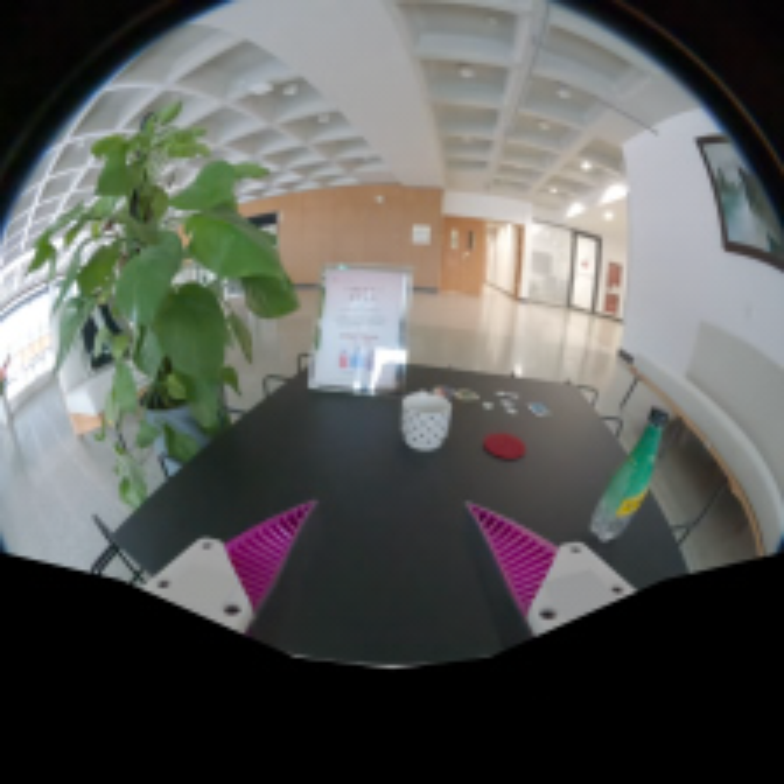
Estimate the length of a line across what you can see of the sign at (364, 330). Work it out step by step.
Physical span ~ 21.8 cm
Opposite edges: (320, 326), (403, 334)
Span in pixels = sqrt((403 - 320)**2 + (334 - 326)**2) = 83 px
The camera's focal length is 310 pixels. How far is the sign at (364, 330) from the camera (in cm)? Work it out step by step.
Depth = focal length * physical span / span in pixels = 310 * 21.8 / 83 = 81.4 cm
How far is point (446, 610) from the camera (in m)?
0.26
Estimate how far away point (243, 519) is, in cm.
36.2
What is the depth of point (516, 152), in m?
3.83
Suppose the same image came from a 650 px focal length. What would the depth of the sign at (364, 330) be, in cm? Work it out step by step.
Depth = focal length * physical span / span in pixels = 650 * 21.8 / 83 = 170.7 cm
